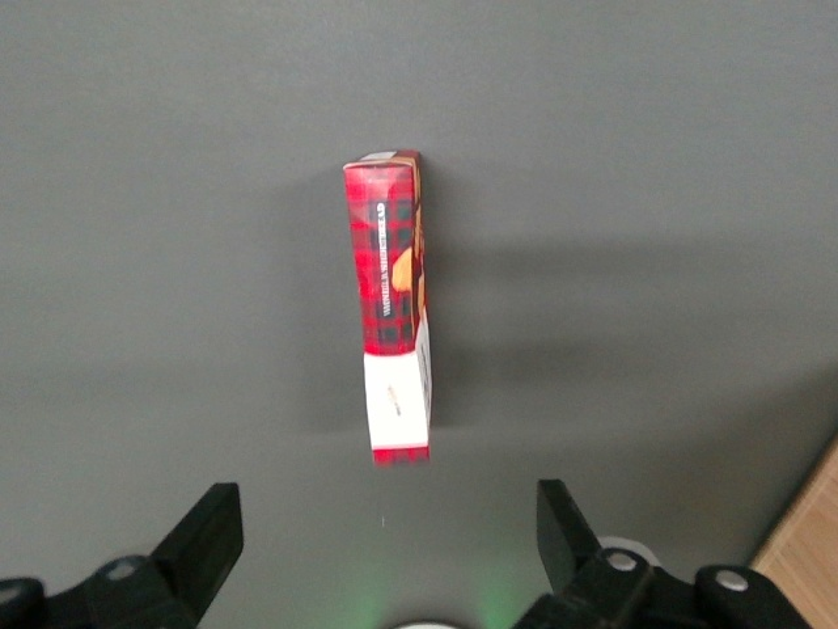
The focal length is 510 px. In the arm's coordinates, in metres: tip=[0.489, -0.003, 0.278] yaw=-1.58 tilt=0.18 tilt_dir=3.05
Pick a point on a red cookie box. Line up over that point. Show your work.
Red cookie box: at (394, 302)
Where the gripper would land: (405, 314)
Error right in the picture ≈ -0.006 m
Error up in the picture ≈ 0.009 m
Picture right, in the arm's axes = (cos(yaw), sin(yaw)) = (cos(-1.58), sin(-1.58)) = (-0.009, -1.000)
Picture up, in the arm's axes = (-sin(yaw), cos(yaw)) = (1.000, -0.009)
Move = error right × picture right + error up × picture up = -0.006 × (-0.009, -1.000) + 0.009 × (1.000, -0.009) = (0.009, 0.006) m
New position = tip + move = (0.489, -0.003) + (0.009, 0.006) = (0.498, 0.003) m
Distance to move = √(0.009² + 0.006²) = 0.011 m
Already lined up (within 0.02 m)? 0.011 < 0.02, so yes
